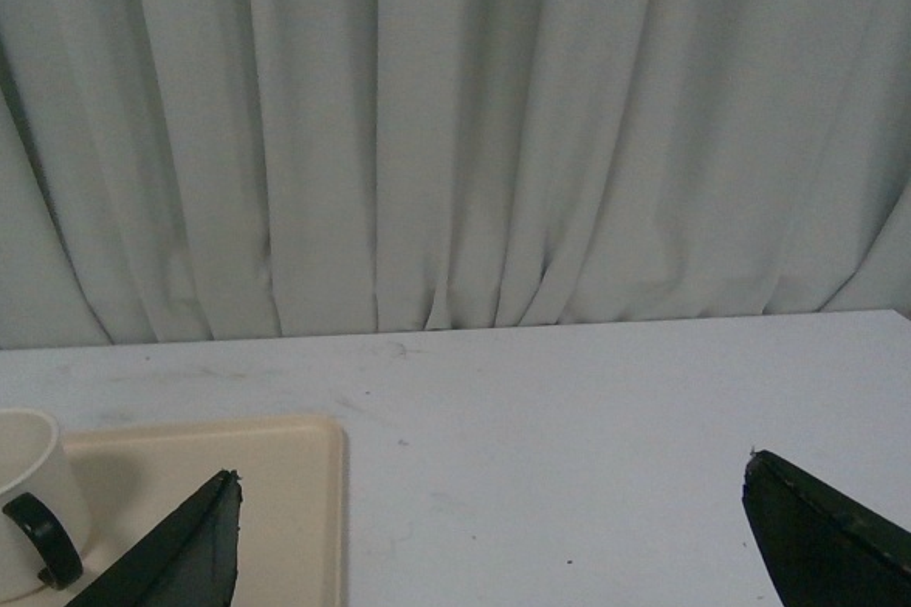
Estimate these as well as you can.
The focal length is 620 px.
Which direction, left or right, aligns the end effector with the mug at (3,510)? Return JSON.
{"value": "left"}
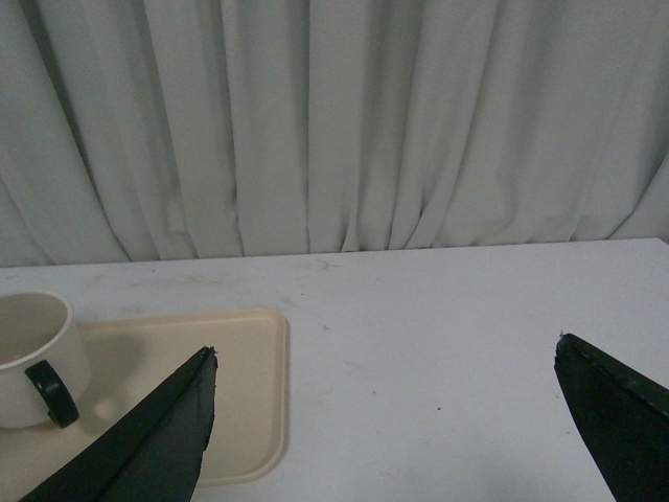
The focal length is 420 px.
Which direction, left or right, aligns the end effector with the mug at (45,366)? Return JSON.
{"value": "left"}
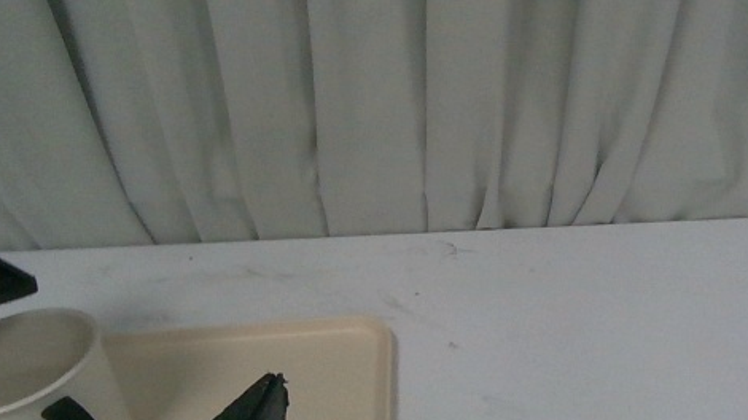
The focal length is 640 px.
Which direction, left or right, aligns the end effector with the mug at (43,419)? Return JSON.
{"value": "left"}
